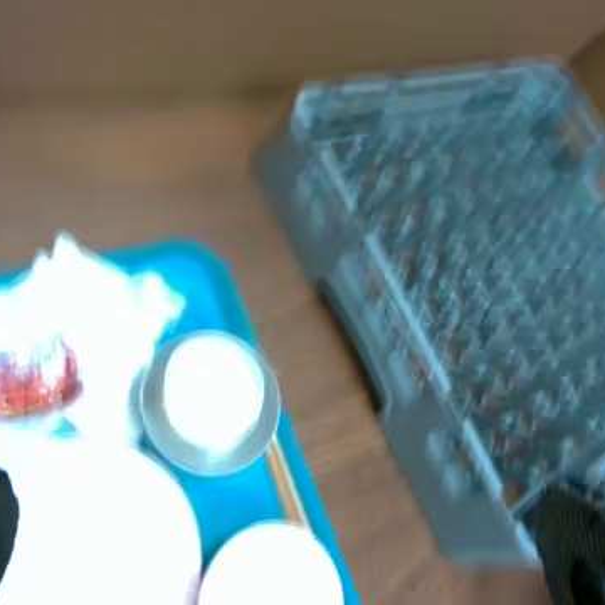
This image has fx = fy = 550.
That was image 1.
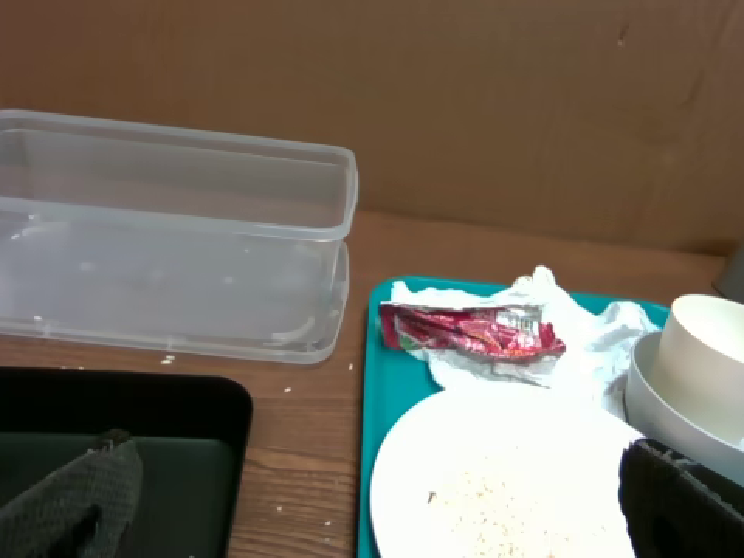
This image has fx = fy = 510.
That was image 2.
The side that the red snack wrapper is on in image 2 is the right.
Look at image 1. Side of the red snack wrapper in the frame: left.
